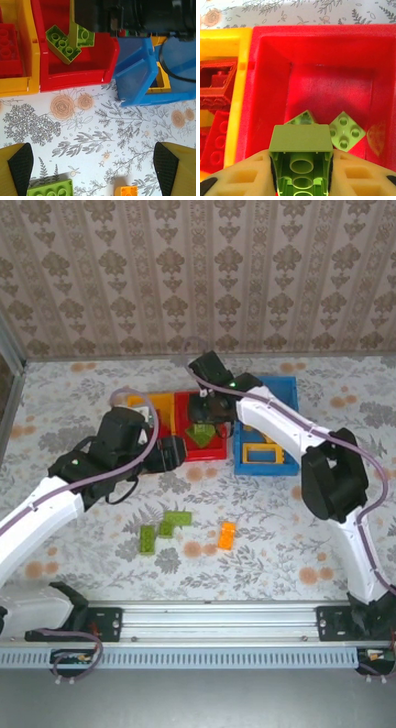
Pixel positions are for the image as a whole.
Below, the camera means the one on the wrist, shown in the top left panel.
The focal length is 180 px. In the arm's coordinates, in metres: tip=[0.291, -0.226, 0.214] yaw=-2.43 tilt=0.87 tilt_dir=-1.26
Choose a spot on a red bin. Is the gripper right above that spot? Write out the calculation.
Red bin: pixel (74, 73)
Going straight down, the gripper lands at: (35, 148)
Error right in the picture ≈ 0.041 m
Error up in the picture ≈ 0.107 m
Picture right, in the arm's axes = (cos(yaw), sin(yaw)) = (cos(-2.43), sin(-2.43)) = (-0.757, -0.653)
Picture up, in the arm's axes = (-sin(yaw), cos(yaw)) = (0.653, -0.757)
Move = error right × picture right + error up × picture up = 0.041 × (-0.757, -0.653) + 0.107 × (0.653, -0.757) = (0.039, -0.108) m
Target = tip + move = (0.291, -0.226) + (0.039, -0.108) = (0.330, -0.334) m
Length of the move = √(0.039² + (-0.108)²) = 0.115 m
Lined up (within 0.02 m)? 0.115 ≥ 0.02, so no
